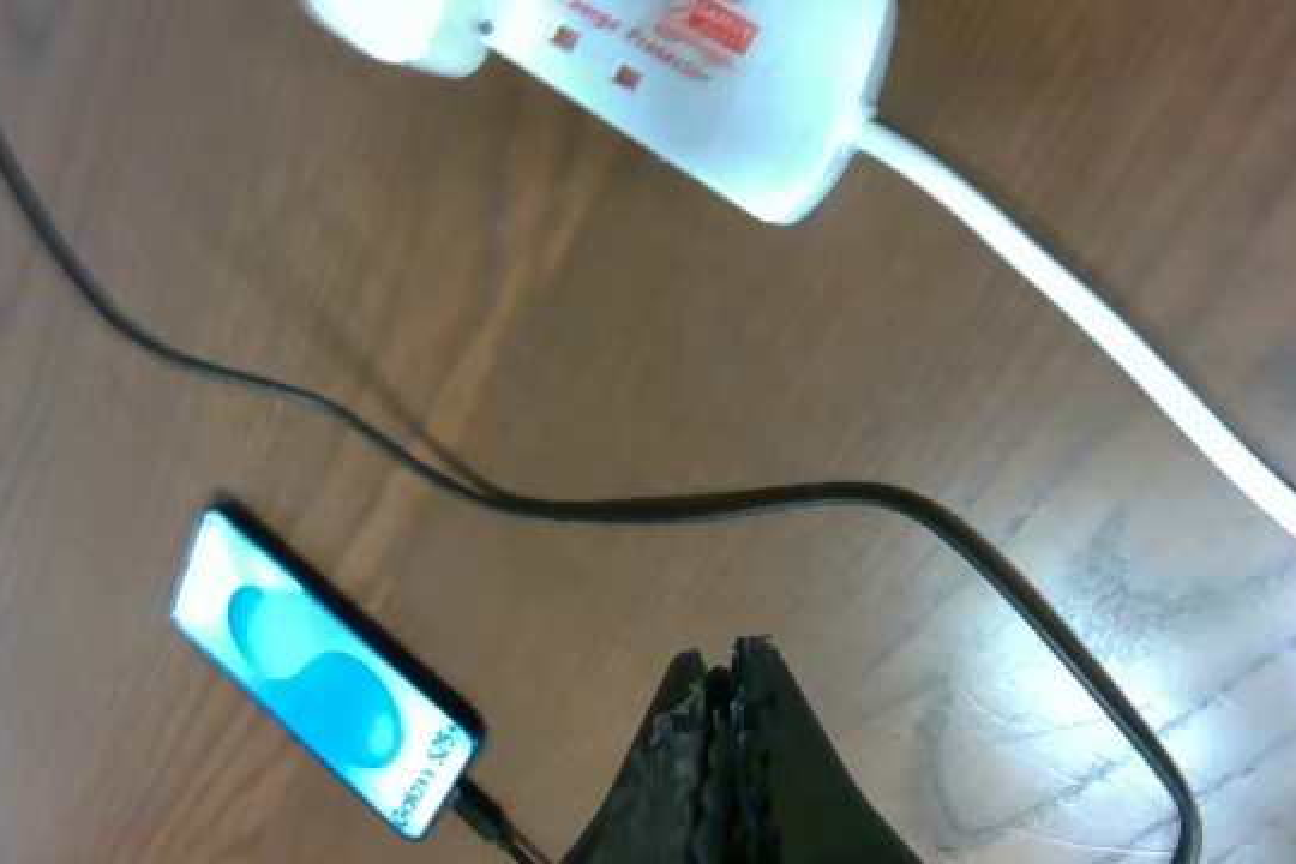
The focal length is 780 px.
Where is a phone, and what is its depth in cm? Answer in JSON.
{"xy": [385, 723], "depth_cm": 31.5}
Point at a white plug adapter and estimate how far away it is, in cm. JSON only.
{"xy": [733, 82], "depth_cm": 19.7}
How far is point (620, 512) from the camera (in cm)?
26.4
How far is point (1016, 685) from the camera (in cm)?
22.9
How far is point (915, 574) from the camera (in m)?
0.232
